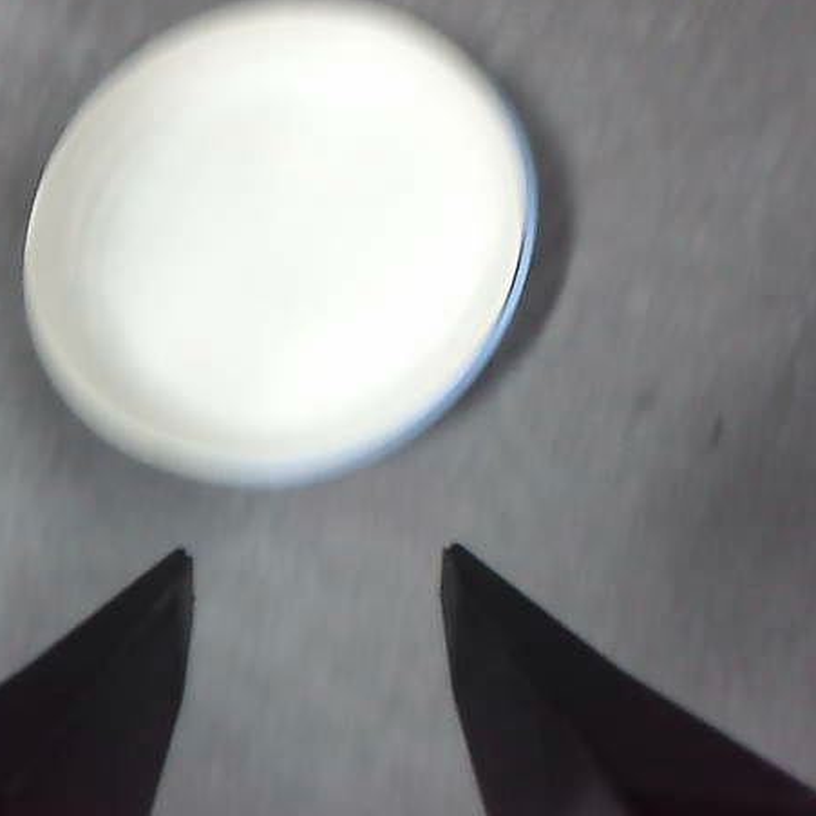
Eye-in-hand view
Q1. Left of the end effector or right of it, where's the white plate near [284, 219]?
A1. From what I can see, left.

Q2. Given the gripper's current pointing direction, how far ahead of the fingertips is the white plate near [284, 219] (inches)? No need to be exact.
A2. About 10 inches.

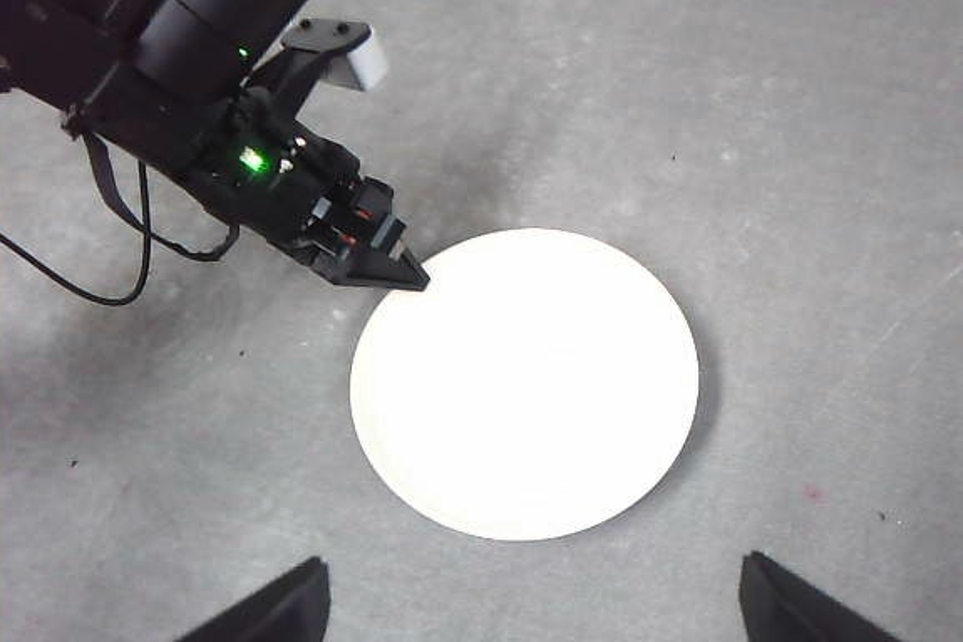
Q3. Left of the end effector or right of it, where's the green light near [255, 161]?
A3. From what I can see, left.

Q4. Given the gripper's current pointing direction, how far ahead of the fingertips is the green light near [255, 161] (inches)? No need to be exact.
A4. About 12 inches.

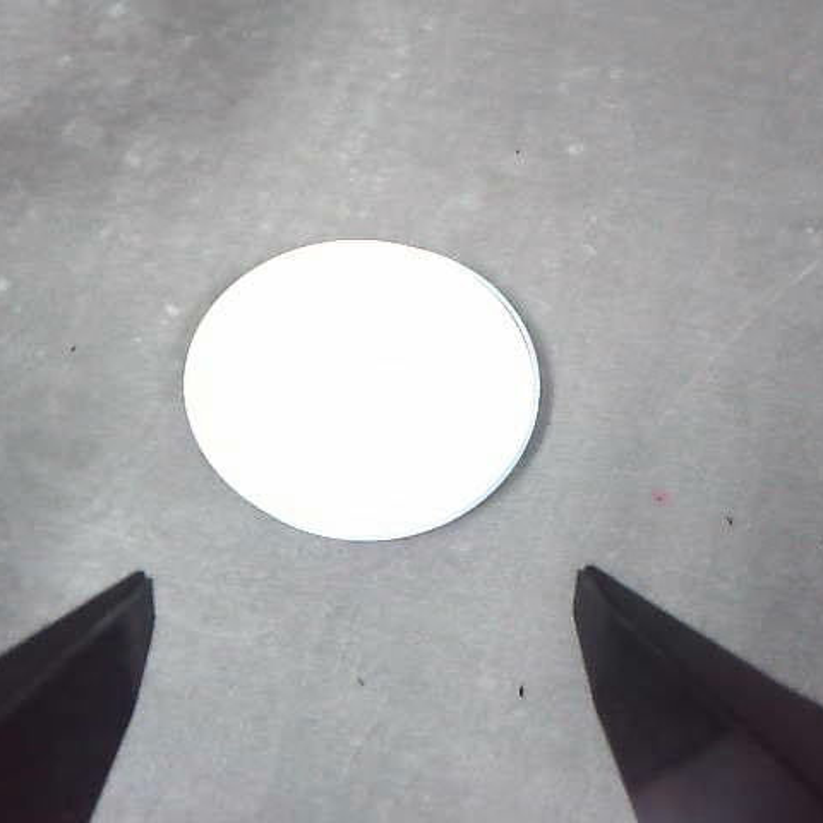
Q5. Given the gripper's current pointing direction, how far ahead of the fingertips is the white plate near [362, 378] (inches)? No need to be exact.
A5. About 14 inches.

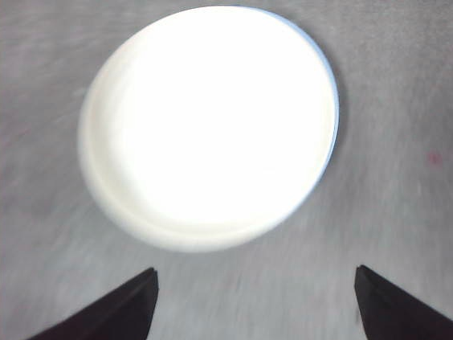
Q6. Given the gripper's current pointing direction, how far ahead of the fingertips is the white plate near [207, 128] (inches)? No need to be exact.
A6. About 9 inches.

